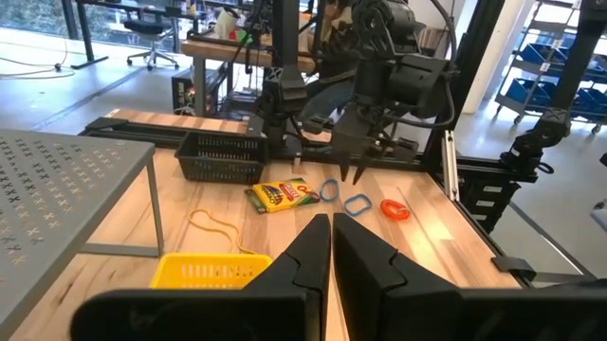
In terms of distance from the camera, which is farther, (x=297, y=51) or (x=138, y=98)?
(x=138, y=98)

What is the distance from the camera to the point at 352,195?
58.3cm

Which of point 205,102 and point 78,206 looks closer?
point 78,206

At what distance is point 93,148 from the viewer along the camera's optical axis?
29.5 cm

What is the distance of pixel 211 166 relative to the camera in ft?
1.729

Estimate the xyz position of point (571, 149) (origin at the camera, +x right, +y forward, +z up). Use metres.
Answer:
(3.369, 3.842, 0.309)

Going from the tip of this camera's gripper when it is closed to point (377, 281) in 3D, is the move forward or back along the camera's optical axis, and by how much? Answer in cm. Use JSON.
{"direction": "back", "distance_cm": 4.8}

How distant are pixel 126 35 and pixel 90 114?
201.2cm

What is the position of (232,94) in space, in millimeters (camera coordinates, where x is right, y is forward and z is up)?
(-753, 3182, 824)

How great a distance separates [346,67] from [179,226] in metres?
1.962

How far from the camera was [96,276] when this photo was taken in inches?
13.75

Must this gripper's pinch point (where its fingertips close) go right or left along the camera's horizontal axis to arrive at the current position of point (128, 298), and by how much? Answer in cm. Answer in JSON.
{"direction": "left", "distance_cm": 3.0}

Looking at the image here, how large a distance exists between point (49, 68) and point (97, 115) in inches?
62.64

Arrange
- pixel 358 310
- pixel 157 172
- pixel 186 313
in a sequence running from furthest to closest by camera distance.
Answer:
pixel 157 172
pixel 358 310
pixel 186 313

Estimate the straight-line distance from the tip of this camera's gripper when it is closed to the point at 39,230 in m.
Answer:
0.205

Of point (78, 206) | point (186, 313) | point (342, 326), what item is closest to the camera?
point (186, 313)

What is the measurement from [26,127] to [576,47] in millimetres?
3109

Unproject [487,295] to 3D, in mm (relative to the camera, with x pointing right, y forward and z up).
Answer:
(21, 35, -14)

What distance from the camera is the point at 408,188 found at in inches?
25.05

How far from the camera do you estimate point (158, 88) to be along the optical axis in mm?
3423

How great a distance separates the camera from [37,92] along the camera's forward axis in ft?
9.373

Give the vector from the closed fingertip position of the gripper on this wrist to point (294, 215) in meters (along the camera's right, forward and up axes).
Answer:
(-0.028, 0.393, -0.049)

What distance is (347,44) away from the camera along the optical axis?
204.8 cm

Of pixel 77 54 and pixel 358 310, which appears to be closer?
pixel 358 310

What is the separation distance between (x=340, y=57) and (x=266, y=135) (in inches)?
64.07

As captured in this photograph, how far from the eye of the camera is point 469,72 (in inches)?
23.80

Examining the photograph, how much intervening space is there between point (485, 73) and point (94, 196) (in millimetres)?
4657
